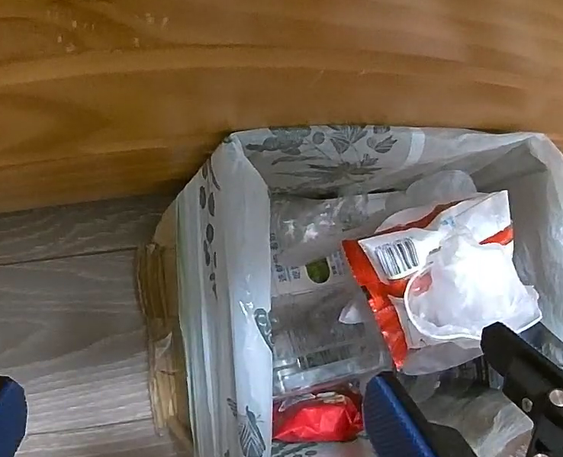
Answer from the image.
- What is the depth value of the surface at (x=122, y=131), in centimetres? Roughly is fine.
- The camera is 18 centimetres from the surface at (x=122, y=131).
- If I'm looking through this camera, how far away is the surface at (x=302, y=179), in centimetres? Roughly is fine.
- I'd say 27 centimetres.
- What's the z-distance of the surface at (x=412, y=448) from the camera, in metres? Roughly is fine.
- Somewhere near 0.09 metres.
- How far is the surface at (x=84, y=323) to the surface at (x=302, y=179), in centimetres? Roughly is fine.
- That's roughly 21 centimetres.
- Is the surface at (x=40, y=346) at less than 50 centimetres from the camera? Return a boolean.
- true
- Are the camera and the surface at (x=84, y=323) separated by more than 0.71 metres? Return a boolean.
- false
